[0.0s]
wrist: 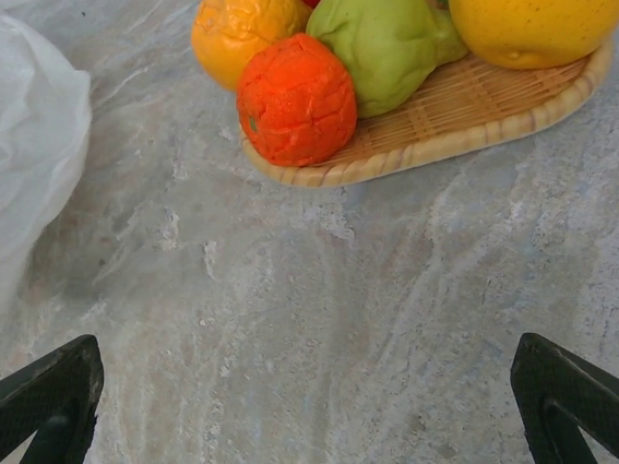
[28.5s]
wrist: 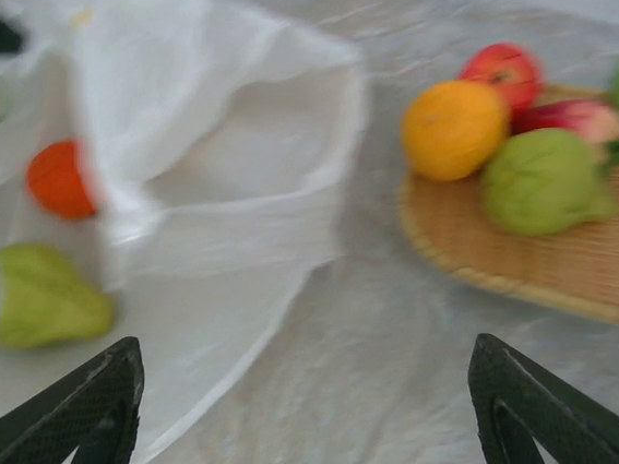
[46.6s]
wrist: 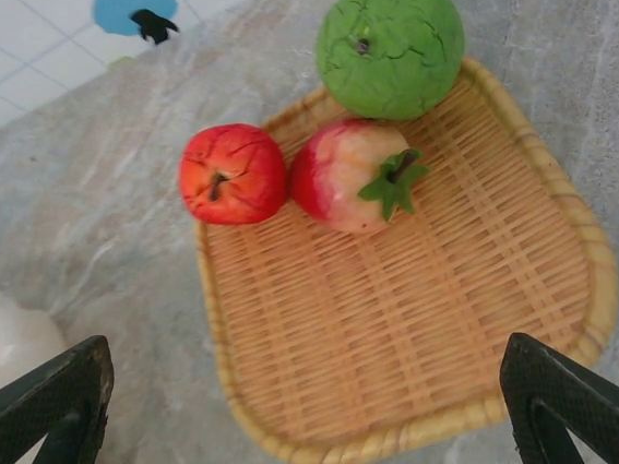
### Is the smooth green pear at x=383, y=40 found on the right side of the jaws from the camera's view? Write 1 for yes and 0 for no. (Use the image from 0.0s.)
1

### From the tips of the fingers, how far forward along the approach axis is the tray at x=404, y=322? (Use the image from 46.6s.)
0.094 meters

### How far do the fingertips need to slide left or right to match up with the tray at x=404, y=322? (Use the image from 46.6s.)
Right: 0.049 meters

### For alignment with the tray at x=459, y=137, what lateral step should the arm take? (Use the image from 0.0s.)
Right: 0.071 meters

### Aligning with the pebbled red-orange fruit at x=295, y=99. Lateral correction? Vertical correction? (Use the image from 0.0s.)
Left: 0.005 meters, up: 0.031 meters

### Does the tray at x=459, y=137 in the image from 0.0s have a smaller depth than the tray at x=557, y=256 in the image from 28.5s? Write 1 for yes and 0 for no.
1

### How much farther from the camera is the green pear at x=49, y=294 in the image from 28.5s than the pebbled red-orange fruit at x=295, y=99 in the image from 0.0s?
0.084 meters

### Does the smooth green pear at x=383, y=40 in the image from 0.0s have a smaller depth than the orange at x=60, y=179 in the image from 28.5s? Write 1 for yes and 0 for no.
1

